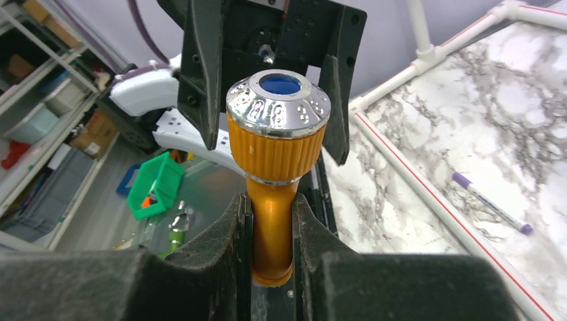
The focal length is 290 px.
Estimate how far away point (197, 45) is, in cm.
18.0
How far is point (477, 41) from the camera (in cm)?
61.2
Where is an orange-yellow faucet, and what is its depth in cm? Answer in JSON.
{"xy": [278, 106], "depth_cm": 9.6}
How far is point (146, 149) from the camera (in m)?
0.547
